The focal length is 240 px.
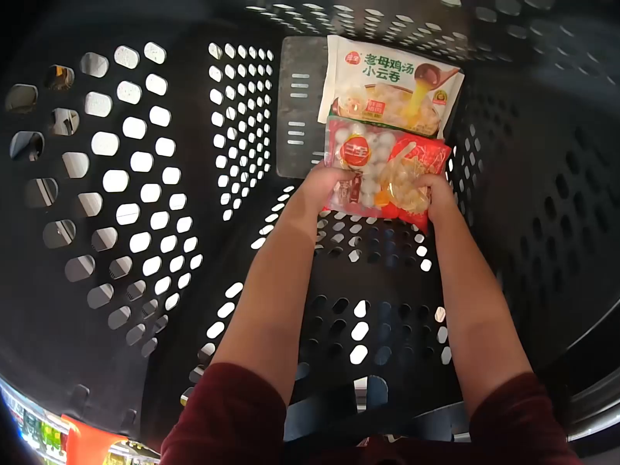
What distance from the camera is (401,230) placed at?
0.41 metres

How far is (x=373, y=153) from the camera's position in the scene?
1.272ft

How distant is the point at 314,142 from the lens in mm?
461

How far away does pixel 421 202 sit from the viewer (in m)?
0.38

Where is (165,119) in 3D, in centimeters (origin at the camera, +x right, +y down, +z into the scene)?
(-13.5, -10.2, 17.2)

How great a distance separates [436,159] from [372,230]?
16.8 centimetres

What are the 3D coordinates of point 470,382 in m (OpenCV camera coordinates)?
(0.156, 0.150, 0.163)

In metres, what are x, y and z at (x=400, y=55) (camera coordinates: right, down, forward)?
(0.129, -0.281, 0.278)

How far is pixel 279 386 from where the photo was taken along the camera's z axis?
0.551 feet

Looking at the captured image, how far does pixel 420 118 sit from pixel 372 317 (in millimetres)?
322

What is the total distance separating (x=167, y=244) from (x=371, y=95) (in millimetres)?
348

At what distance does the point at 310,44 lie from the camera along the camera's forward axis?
1.075 ft

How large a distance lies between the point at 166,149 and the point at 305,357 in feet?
0.85

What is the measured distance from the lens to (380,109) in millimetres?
337

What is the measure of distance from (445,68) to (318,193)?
11.87 inches

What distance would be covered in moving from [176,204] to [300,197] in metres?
0.16

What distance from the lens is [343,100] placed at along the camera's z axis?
13.57 inches

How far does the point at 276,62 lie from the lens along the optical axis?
13.51 inches
